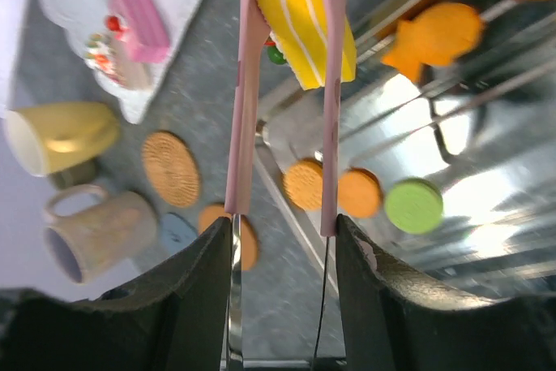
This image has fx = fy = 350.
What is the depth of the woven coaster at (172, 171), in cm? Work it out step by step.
Actual size ≈ 9.8 cm
Edges: (153, 133), (189, 205)
Size in pixels = √((189 − 153)² + (205 − 133)²) = 80 px
Depth = focal length × actual size ÷ size in pixels = 350 × 9.8 ÷ 80 = 42.9 cm
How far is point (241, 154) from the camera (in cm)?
14.3
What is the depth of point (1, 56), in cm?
25.8
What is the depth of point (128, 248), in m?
0.463
